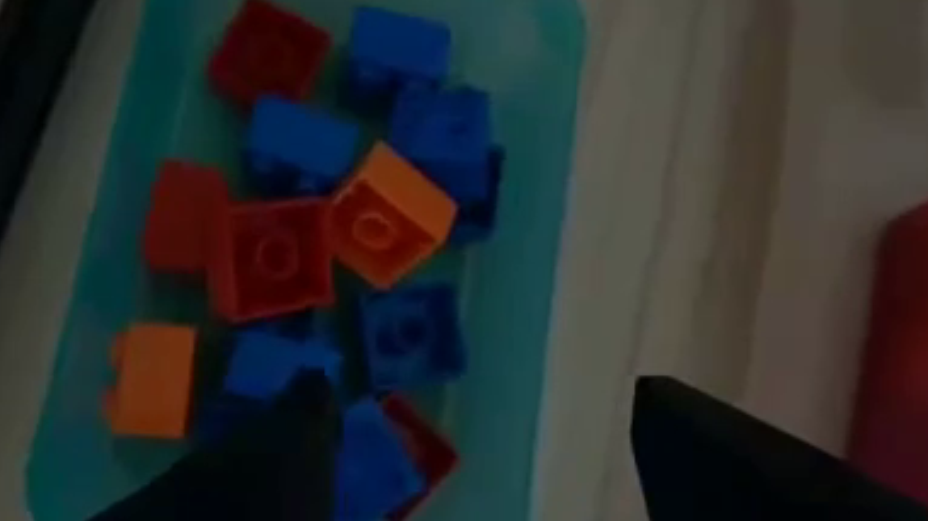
Operator: To make the red block at [272, 49]'s bounding box enclose the blue block at [413, 338] as well, do you extend it on the right or left side?
Robot: right
Operator: If the image were flipped top-to-bottom, would the blue block at [413, 338] lie to the left or right of the red block at [272, 49]?
Robot: right
Operator: Would cropping away the left half of the photo leave the small orange block at [149, 352] in it?
Robot: no
Operator: From the camera's view, is it false that the small orange block at [149, 352] is to the right of the gripper?
Robot: yes
